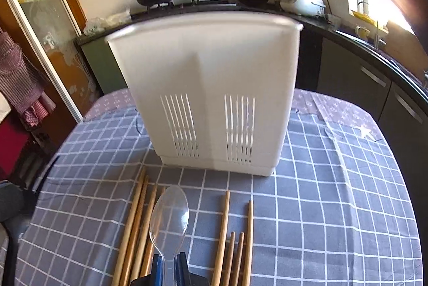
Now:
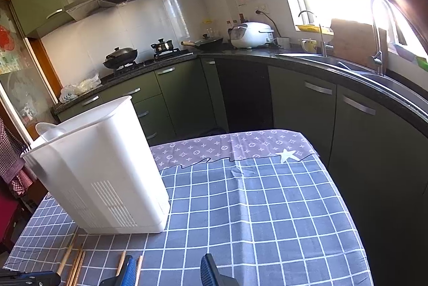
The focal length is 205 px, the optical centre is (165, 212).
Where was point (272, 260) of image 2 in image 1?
[369, 229]
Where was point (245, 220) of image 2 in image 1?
[347, 183]
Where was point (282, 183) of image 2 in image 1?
[366, 157]
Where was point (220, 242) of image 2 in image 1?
[330, 200]
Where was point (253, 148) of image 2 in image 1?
[335, 113]
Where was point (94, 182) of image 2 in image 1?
[230, 95]
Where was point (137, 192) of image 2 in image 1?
[280, 124]
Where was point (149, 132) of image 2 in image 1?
hidden
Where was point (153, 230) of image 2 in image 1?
[262, 172]
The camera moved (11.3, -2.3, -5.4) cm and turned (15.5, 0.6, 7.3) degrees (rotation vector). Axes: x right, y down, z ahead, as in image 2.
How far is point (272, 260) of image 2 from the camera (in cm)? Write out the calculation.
Same point in image 1: (369, 229)
Lens distortion: too large to triangulate
Estimated depth ≈ 18.6 cm
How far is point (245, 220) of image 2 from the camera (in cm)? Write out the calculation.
Same point in image 1: (347, 183)
Lens distortion: too large to triangulate
Estimated depth ≈ 22.8 cm
